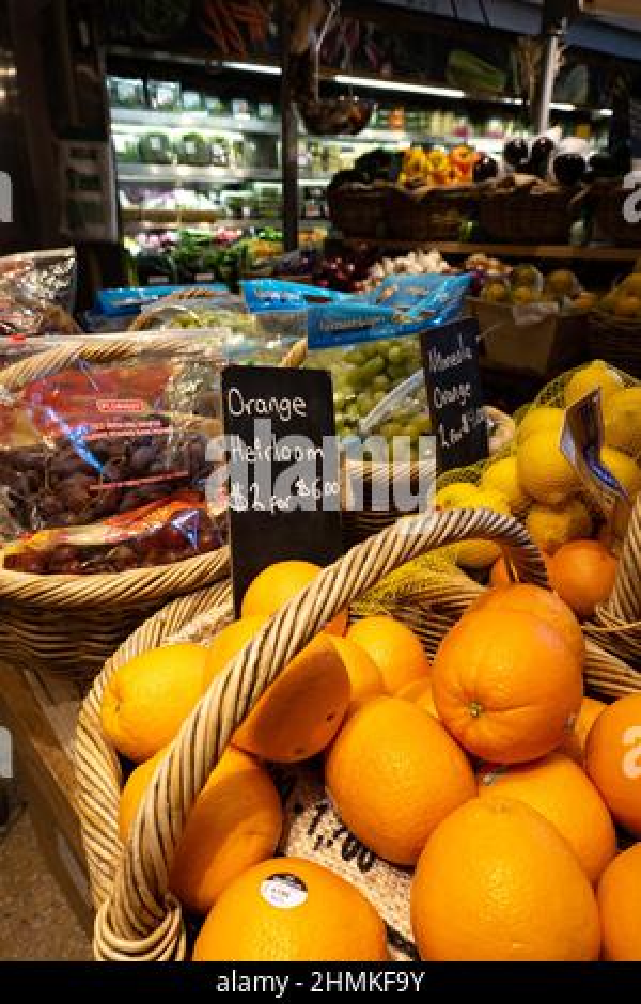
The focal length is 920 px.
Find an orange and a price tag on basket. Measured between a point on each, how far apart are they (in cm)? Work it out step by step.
Orange: at (291, 917), depth ≈ 42.0 cm
Price tag on basket: at (280, 468), depth ≈ 65.4 cm
Offset in the image plane ≈ 21.3 cm
Depth offset = 65.4 - 42.0 = 23.4 cm
Distance = √(offset in the image plane² + depth offset²) = √(21.3² + 23.4²) = 31.6 cm
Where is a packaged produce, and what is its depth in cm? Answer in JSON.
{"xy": [374, 347], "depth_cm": 95.0}
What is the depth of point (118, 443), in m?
0.747
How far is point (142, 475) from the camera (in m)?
0.742
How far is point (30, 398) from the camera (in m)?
0.779
